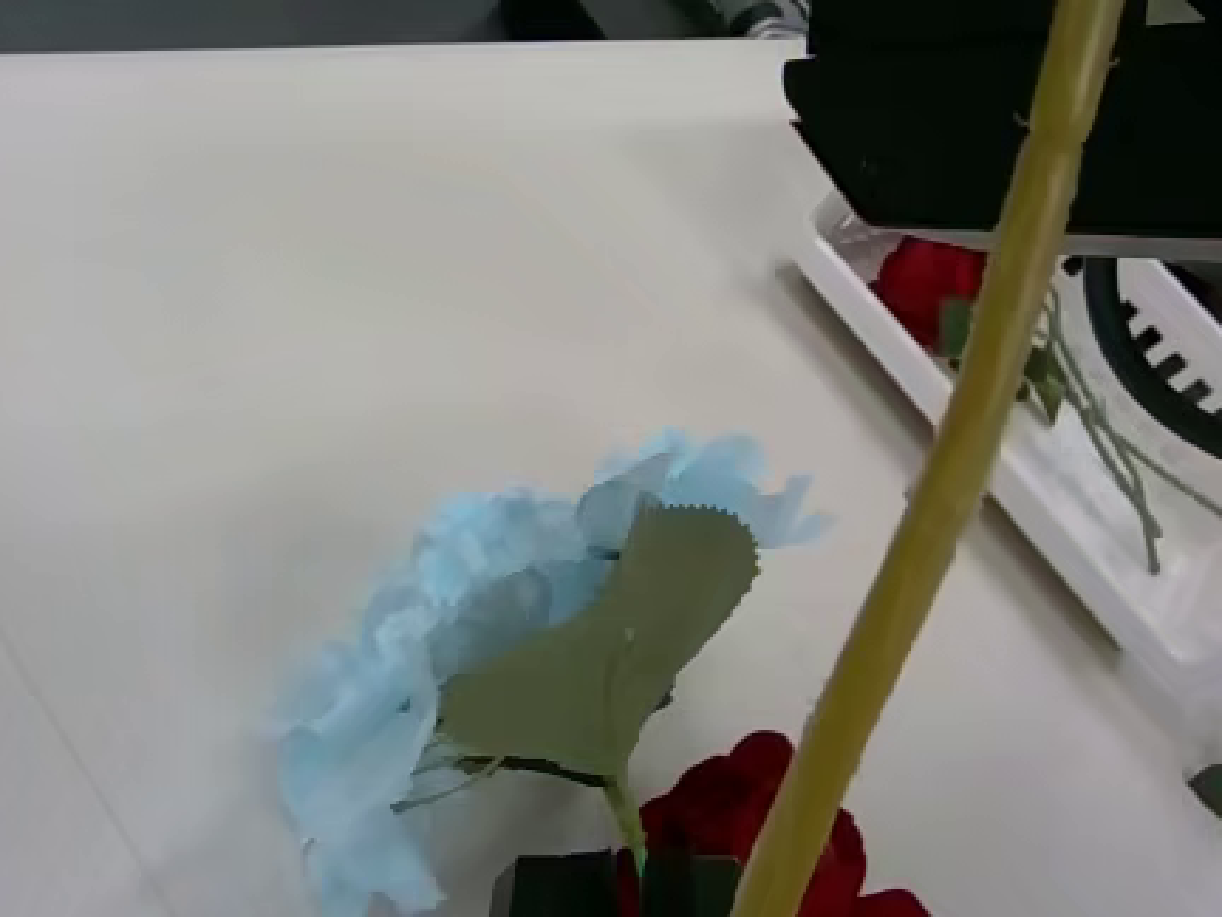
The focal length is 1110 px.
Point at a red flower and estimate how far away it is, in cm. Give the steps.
Location: (915, 281)
Edge pixels: (892, 255), (951, 299)
Apparent span = √((951 - 892)² + (299 - 255)²) = 74 px
Real span ≈ 4.7 cm
Distance from the camera = focal length × real span / apparent span = 1110 × 4.7 / 74 = 70.5 cm
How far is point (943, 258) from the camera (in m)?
0.69
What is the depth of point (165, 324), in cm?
39.5
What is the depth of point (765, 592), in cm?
49.3
